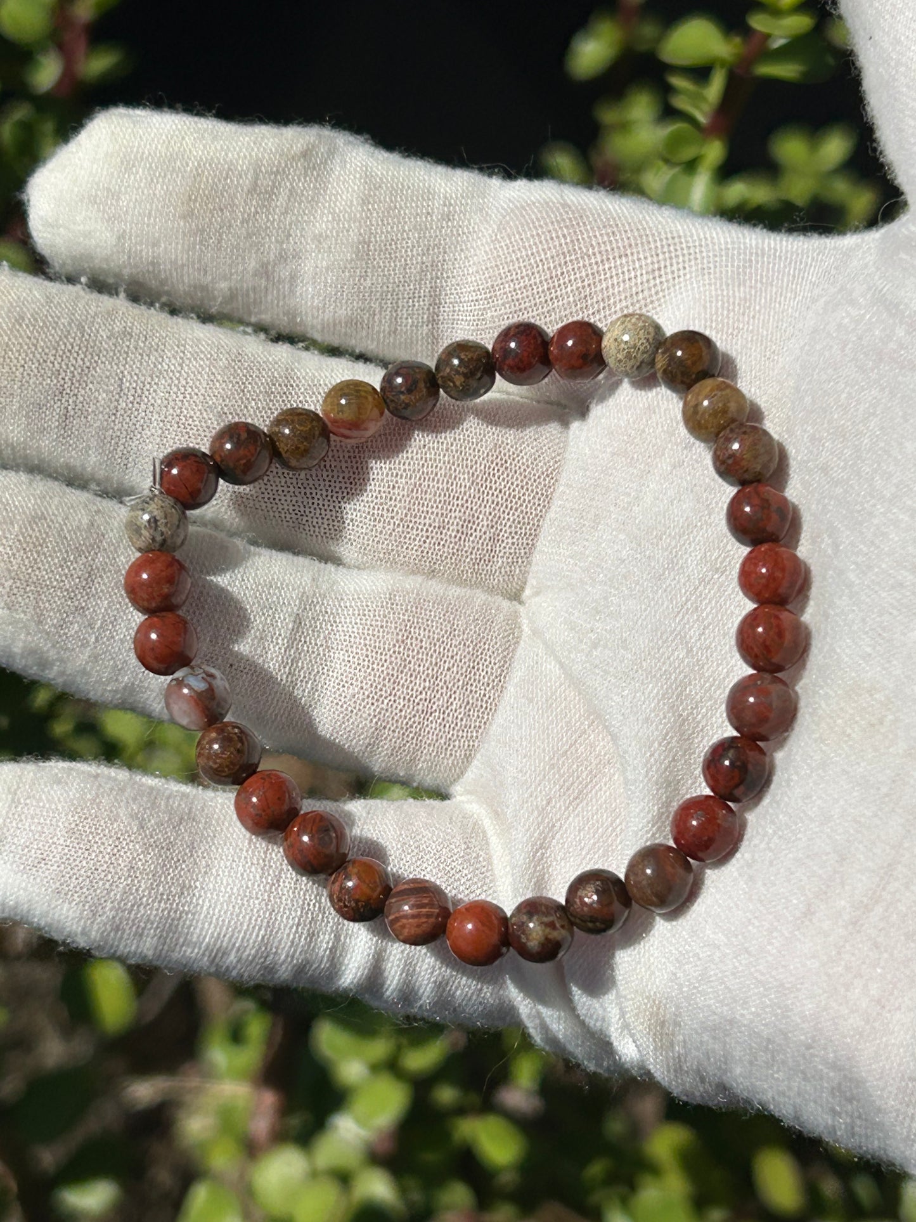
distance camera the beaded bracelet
7.1 inches
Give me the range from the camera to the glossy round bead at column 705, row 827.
6.5 inches
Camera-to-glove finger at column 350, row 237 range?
7.0 inches
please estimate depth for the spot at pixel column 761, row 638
6.6 inches
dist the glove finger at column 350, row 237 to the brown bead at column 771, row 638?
2.2 inches
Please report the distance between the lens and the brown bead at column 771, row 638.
6.6 inches
